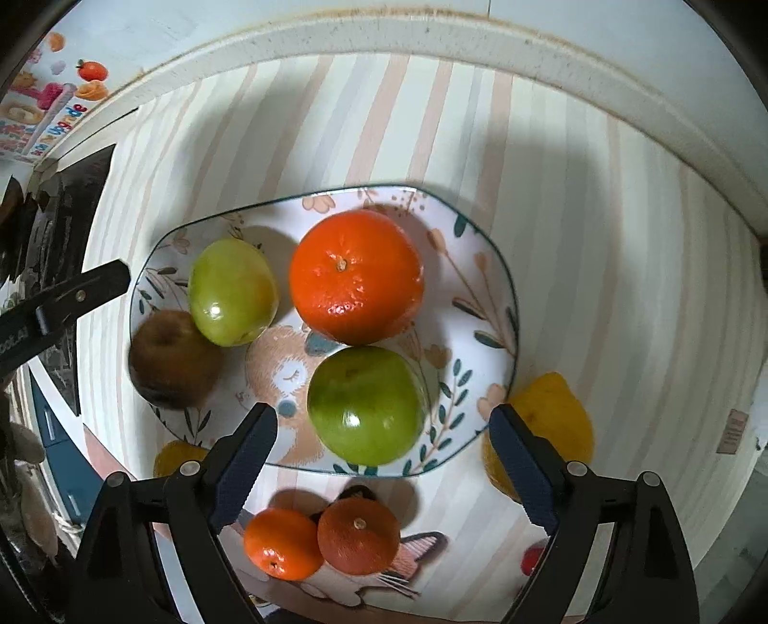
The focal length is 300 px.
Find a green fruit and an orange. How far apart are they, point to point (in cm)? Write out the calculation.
Green fruit: pixel (366, 397), depth ≈ 11.9 cm
Orange: pixel (355, 278), depth ≈ 12.0 cm
Offset in the image plane ≈ 4.9 cm
Depth offset = 12.0 − 11.9 = 0.1 cm
Distance = √(offset in the image plane² + depth offset²) = √(4.9² + 0.1²) = 4.9 cm
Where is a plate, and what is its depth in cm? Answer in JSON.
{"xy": [460, 345], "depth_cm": 15.8}
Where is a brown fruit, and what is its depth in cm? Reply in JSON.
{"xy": [358, 534], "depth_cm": 13.9}
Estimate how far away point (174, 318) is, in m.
0.148
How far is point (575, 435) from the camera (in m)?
0.109
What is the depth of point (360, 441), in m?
0.121
